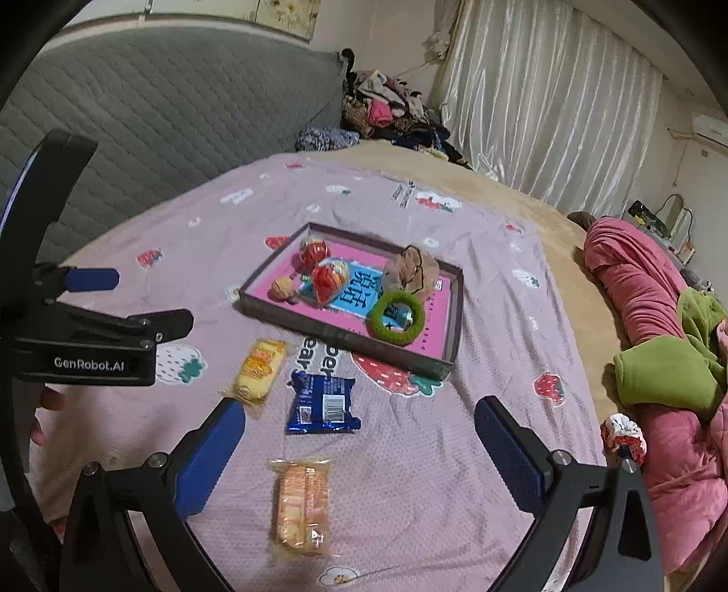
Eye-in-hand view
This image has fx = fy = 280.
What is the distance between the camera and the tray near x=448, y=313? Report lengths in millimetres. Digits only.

427

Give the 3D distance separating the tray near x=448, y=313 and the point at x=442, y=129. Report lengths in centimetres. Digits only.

206.0

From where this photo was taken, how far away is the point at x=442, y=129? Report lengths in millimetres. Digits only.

1769

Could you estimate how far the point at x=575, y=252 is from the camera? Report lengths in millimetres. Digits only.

823

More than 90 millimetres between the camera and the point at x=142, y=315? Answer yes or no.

Yes

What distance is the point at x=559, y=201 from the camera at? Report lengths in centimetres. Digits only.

203.5

